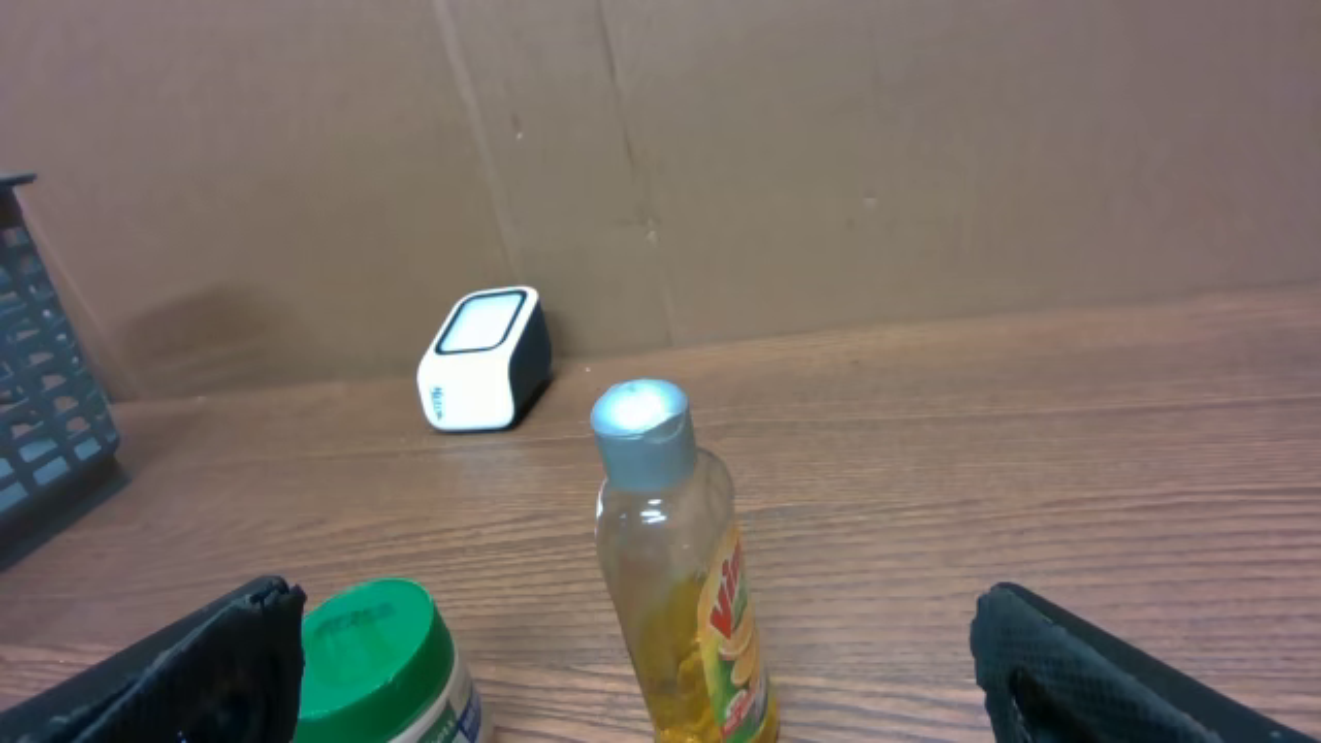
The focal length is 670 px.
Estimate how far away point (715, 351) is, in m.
0.633
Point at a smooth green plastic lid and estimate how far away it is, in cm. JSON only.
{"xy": [378, 647], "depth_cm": 25.1}
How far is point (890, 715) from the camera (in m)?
0.271
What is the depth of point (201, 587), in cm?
45.4
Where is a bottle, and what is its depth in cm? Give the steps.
Pixel: (667, 529)
Opposite edges: (605, 581), (741, 553)
Apparent span = √((741 − 605)² + (581 − 553)²) = 139 px
Physical span ≈ 4.6 cm
Depth = focal length × physical span / apparent span = 670 × 4.6 / 139 = 22.2 cm
